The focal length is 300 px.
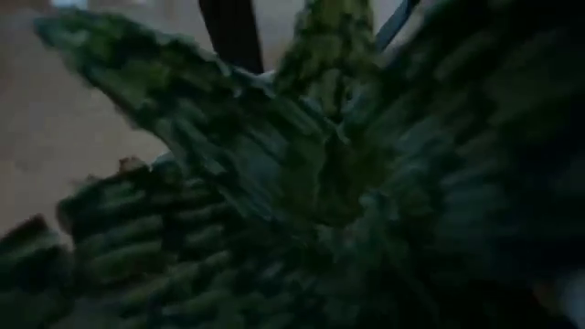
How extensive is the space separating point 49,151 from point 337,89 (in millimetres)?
160

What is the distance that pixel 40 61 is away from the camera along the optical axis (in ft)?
0.677

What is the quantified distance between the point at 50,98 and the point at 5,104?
2.8 centimetres

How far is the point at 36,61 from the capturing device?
207 mm

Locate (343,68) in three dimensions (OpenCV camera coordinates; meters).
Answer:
(0.015, -0.030, 0.091)

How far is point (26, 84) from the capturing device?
0.631 feet

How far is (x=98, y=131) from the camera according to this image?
0.536ft

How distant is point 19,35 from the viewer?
22.7 cm

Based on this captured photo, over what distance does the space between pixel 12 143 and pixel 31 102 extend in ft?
0.107

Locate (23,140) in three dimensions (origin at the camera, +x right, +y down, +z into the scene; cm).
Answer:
(-15.1, -1.4, 16.4)

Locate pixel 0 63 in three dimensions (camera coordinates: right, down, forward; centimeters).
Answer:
(-20.7, -7.2, 20.8)

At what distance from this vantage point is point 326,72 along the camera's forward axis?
0.091 m

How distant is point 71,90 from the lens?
0.186 metres

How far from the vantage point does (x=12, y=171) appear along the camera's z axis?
5.99 inches

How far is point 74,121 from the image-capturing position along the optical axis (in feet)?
0.556
